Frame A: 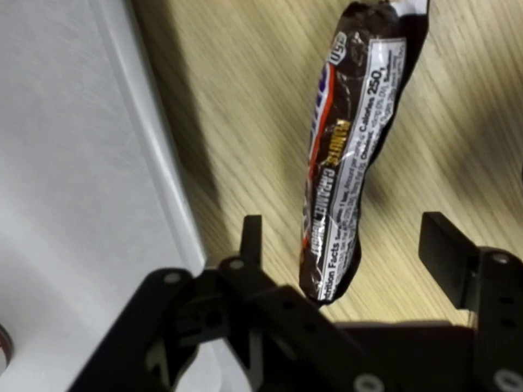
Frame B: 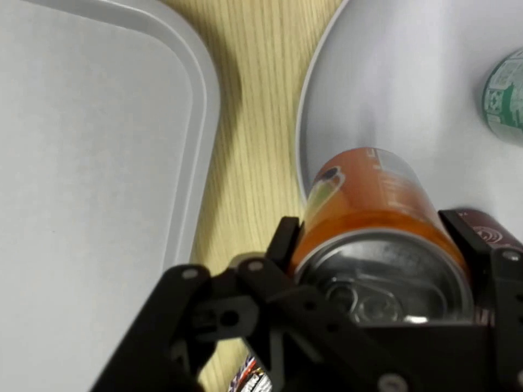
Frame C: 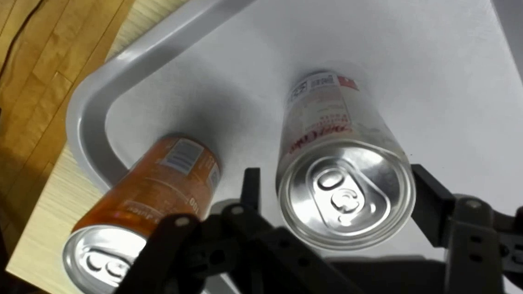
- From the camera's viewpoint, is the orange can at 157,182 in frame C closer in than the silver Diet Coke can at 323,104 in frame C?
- No
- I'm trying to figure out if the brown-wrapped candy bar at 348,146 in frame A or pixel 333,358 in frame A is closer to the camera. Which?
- Pixel 333,358 in frame A
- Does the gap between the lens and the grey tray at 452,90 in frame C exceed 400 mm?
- No
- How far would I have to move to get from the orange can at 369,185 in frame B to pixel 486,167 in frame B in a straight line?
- 144 mm
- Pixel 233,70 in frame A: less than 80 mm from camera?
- No
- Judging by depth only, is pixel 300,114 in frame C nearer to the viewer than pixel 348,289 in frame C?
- No
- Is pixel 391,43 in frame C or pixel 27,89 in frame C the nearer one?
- Pixel 391,43 in frame C
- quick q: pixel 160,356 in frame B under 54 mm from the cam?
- No
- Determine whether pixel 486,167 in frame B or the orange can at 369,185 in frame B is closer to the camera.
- The orange can at 369,185 in frame B
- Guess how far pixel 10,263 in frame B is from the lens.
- 298 mm
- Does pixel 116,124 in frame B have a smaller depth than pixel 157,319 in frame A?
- No
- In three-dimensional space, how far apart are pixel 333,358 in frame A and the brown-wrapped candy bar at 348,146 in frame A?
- 91 mm
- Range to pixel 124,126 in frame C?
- 249 mm
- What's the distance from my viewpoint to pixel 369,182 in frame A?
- 184 mm
